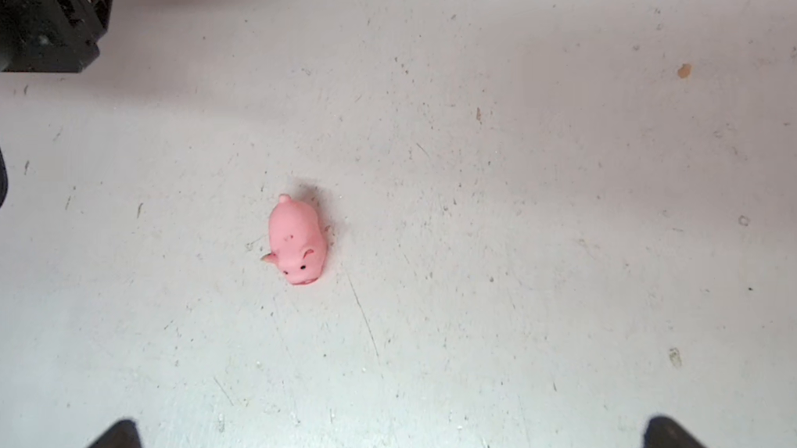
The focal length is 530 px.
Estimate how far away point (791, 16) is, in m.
0.276
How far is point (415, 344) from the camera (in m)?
0.299
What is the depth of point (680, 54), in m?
0.289
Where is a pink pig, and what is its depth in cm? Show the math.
Location: (296, 239)
Edge pixels: (269, 236), (326, 245)
Size in the image = √((326 − 269)² + (245 − 236)²) = 58 px
Physical size ≈ 3.4 cm
Distance = focal length × physical size ÷ size in the image = 530 × 3.4 ÷ 58 = 31.1 cm
